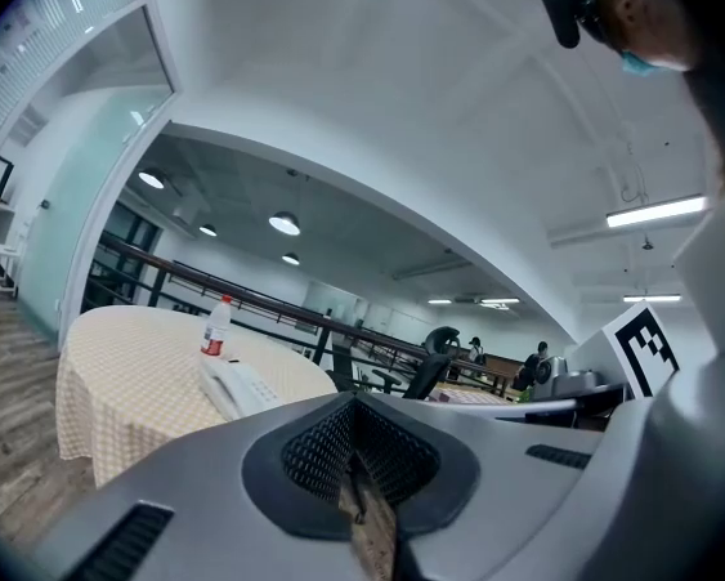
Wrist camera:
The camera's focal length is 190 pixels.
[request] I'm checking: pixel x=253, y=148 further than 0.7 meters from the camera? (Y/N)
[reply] Y
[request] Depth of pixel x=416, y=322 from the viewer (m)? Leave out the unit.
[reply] 6.35
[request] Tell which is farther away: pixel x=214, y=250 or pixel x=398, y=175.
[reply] pixel x=214, y=250
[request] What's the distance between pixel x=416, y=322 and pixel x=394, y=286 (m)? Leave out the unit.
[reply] 1.45
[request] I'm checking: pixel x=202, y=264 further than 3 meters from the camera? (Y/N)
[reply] Y
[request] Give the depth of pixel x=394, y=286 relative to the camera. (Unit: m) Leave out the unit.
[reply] 6.12
